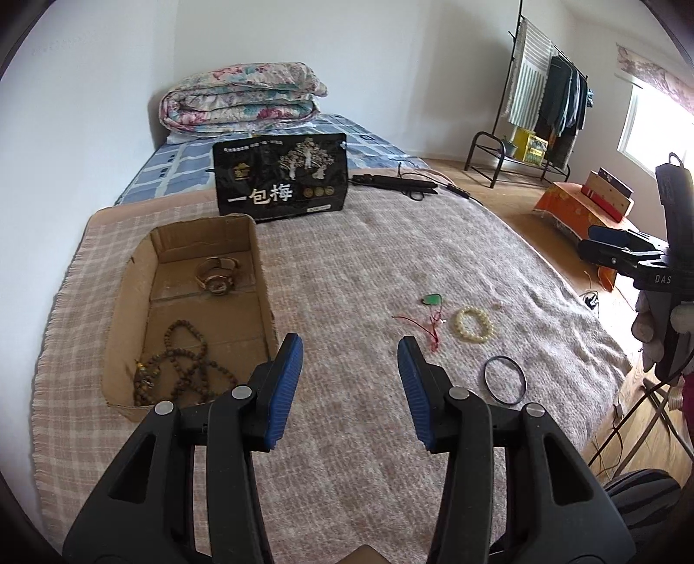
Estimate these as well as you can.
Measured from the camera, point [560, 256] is 117.2 centimeters away.
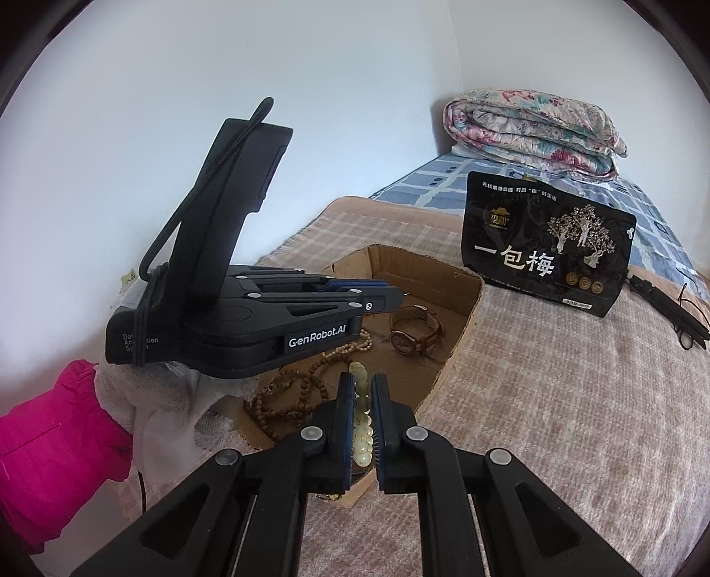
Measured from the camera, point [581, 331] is 25.9 centimeters away.
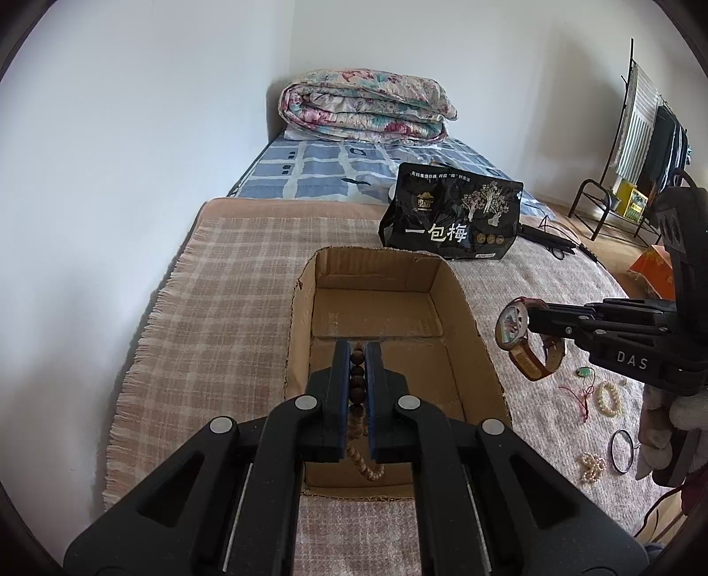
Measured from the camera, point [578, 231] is 145.2 centimeters away.
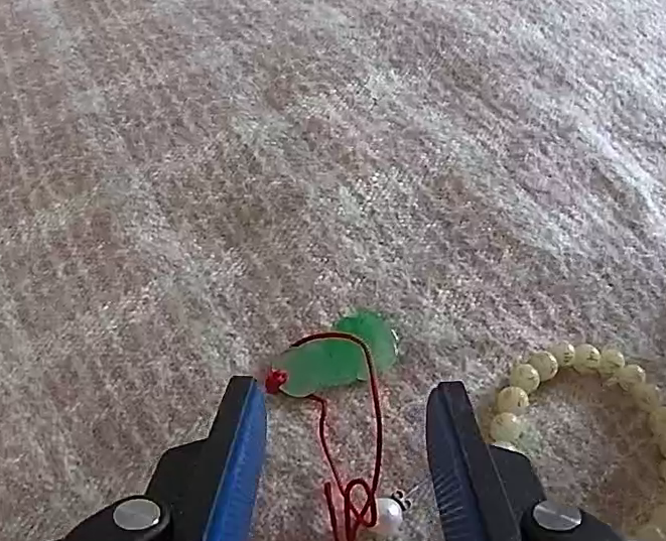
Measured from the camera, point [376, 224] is 17.5 centimeters away.
